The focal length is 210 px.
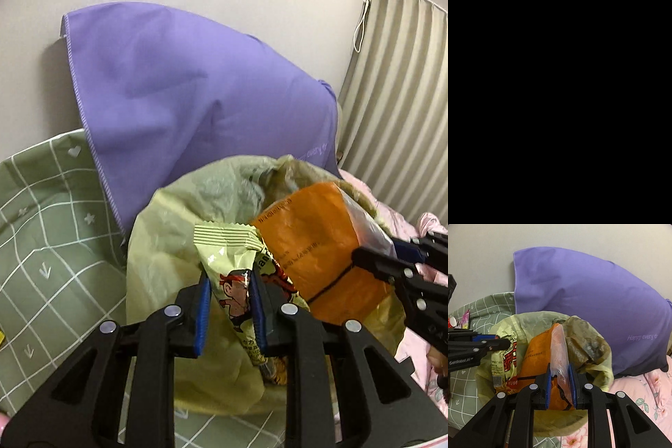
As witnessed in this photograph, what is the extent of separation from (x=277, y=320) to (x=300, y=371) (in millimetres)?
29

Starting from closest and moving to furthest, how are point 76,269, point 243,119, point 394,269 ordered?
point 394,269, point 76,269, point 243,119

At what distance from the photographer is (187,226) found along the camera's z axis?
143 millimetres

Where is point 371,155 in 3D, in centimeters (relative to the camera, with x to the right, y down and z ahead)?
(128.2, -59.1, 145.8)

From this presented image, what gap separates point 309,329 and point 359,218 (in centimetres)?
10.8

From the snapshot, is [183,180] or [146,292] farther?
[183,180]

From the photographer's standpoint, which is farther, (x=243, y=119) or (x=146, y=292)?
(x=243, y=119)

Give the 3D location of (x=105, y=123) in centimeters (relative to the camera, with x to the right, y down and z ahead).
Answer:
(-11.6, -9.8, 16.8)

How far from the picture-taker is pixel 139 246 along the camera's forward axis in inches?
4.91

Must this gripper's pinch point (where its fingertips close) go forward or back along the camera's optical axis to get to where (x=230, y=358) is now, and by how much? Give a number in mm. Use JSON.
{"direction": "back", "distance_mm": 35}

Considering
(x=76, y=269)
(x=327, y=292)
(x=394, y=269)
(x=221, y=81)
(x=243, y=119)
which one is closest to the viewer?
(x=394, y=269)

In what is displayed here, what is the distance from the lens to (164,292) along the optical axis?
11.2cm

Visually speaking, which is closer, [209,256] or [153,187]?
[209,256]

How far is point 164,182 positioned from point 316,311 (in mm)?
192

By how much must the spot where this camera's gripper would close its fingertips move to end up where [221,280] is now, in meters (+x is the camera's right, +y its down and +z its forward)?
(-0.003, -0.004, -0.024)

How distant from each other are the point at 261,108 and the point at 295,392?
0.333m

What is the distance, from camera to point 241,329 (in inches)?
4.04

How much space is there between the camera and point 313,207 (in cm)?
15.1

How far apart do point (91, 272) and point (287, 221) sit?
19.4 centimetres

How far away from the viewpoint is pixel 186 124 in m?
0.209

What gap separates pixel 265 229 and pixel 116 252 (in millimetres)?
204

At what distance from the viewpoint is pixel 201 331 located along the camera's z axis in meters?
0.073

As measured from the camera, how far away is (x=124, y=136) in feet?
0.597

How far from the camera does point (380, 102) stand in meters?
1.181

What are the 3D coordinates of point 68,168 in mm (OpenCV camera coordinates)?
(-169, -59, 179)

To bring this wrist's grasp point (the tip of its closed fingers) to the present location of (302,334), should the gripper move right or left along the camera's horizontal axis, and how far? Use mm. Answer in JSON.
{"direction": "right", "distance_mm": 25}

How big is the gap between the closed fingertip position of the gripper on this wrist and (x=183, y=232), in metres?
0.040
